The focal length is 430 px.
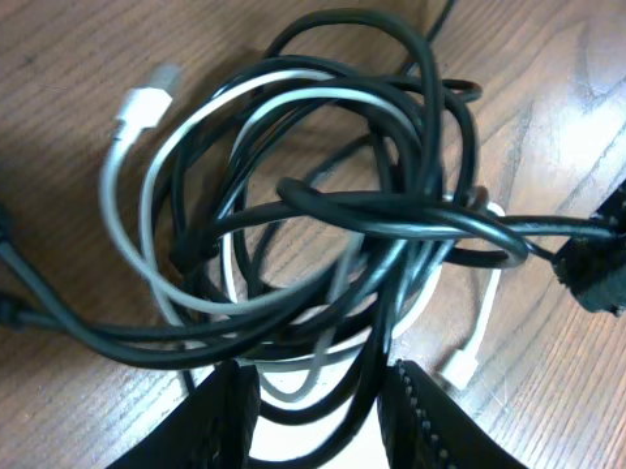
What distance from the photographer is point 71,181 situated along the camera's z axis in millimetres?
152

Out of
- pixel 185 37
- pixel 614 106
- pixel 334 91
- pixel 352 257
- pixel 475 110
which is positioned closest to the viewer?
pixel 352 257

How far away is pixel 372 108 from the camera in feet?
0.45

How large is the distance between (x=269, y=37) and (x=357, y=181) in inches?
2.98

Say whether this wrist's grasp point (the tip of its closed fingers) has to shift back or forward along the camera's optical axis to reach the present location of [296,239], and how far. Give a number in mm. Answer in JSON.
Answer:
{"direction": "forward", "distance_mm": 88}

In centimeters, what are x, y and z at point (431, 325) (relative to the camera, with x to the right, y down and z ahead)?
(5.8, 4.4, 20.6)

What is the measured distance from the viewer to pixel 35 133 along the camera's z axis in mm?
150

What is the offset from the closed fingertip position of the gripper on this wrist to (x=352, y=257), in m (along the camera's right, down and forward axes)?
(0.009, -0.029, 0.004)

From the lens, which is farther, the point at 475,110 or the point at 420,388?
the point at 475,110

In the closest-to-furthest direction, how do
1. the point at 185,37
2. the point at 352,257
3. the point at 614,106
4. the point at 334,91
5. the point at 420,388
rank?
1. the point at 420,388
2. the point at 352,257
3. the point at 334,91
4. the point at 185,37
5. the point at 614,106

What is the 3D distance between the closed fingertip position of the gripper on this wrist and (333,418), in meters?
0.10

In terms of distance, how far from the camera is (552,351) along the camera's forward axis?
9.31 inches

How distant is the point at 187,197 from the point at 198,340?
7.2 cm

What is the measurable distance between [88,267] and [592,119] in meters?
0.30

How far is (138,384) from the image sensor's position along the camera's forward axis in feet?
0.51

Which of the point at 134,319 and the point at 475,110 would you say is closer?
the point at 134,319

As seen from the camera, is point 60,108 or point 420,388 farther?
point 60,108

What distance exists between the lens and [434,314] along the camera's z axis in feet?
0.68

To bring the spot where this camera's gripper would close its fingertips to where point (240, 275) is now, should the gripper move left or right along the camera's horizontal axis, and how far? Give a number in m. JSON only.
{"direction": "left", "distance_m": 0.029}

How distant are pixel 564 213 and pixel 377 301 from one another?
0.21m

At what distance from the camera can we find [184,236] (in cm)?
14.4

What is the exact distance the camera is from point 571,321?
0.24 metres

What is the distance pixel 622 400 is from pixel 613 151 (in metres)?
0.16

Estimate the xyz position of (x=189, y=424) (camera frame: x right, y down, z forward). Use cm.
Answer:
(-1.8, 2.8, 6.3)

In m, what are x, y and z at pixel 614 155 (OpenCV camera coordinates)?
(0.202, -0.053, 0.278)

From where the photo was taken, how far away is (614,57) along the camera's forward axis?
28.9 centimetres

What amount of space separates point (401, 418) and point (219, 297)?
0.304 feet
